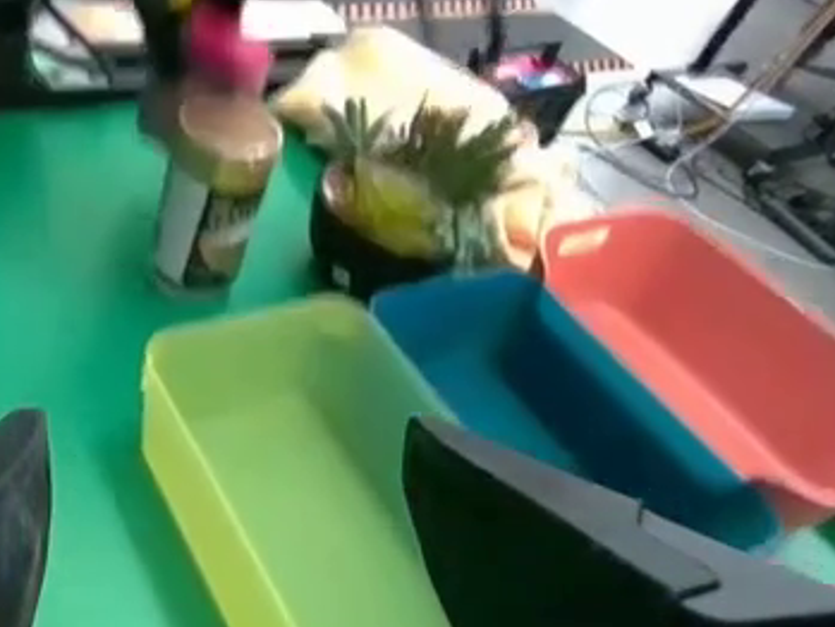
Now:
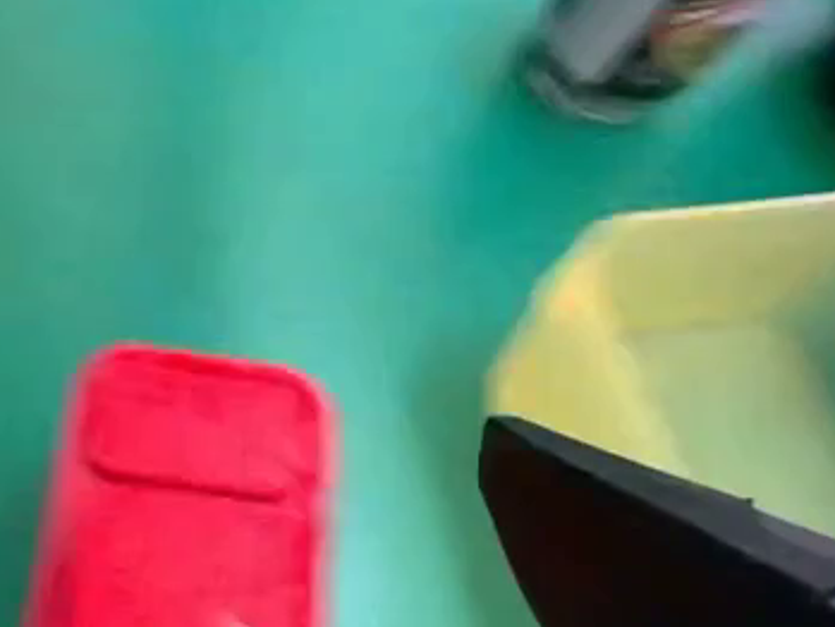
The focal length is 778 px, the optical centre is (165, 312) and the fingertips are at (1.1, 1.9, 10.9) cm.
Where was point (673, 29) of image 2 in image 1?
[207, 249]
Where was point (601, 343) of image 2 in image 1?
[178, 420]
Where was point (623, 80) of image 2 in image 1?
[196, 278]
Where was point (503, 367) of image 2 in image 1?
[146, 438]
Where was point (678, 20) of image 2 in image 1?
[207, 244]
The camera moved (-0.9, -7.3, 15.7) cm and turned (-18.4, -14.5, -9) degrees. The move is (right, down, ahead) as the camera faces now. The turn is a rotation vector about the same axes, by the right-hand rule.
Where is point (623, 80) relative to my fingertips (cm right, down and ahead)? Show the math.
In image 1: (196, 278)
Lens distortion: small
With the camera's turn undone = (196, 278) rotated by (18.4, 14.5, 9) degrees = (437, 30)
Disparity in x = 437 − 623 = -186 px
Pixels from centre = 437 − 165 = 272 px
Depth = (focal length × move right − pixels from centre × move ahead) ÷ disparity = (778 × (-0.9) − 272 × 15.7) ÷ (-186) = (-700.2 − 4270.4) ÷ (-186) = -4970.6 ÷ (-186) = 26.7 cm
Right of the camera ≈ 15.9 cm
Down from the camera ≈ -8.1 cm
From the fingertips = (right, down, depth) − fingertips = (15.9, -8.1, 26.7) − (1.1, 1.9, 10.9) = (14.8, -10.0, 15.8) cm
Between the fingers? no
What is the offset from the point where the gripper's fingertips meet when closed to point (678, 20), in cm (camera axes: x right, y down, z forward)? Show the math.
In image 1: (207, 244)
Lens distortion: small
With the camera's turn undone = (207, 244) rotated by (18.4, 14.5, 9) degrees = (459, -10)
Disparity in x = 459 − 678 = -219 px
Pixels from centre = 459 − 165 = 294 px
Depth = (focal length × move right − pixels from centre × move ahead) ÷ disparity = (778 × (-0.9) − 294 × 15.7) ÷ (-219) = (-700.2 − 4615.8) ÷ (-219) = -5316 ÷ (-219) = 24.3 cm
Right of the camera ≈ 16.2 cm
Down from the camera ≈ -9.3 cm
From the fingertips = (right, down, depth) − fingertips = (16.2, -9.3, 24.3) − (1.1, 1.9, 10.9) = (15.1, -11.2, 13.4) cm
Between the fingers? no
